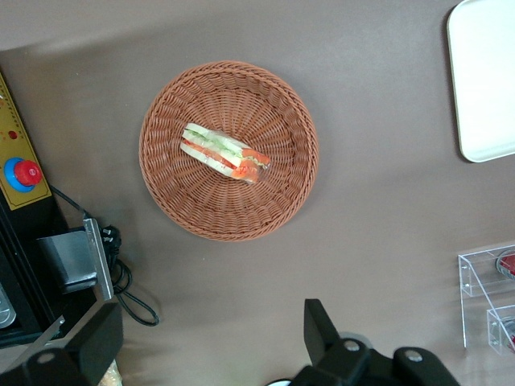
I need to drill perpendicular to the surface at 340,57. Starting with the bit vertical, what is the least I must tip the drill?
About 0 degrees.
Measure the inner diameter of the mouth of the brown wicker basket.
About 27.5 centimeters.
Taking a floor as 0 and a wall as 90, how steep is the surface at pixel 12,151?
About 86 degrees.
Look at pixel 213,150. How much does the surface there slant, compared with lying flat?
About 45 degrees.
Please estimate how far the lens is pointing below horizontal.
About 76 degrees.
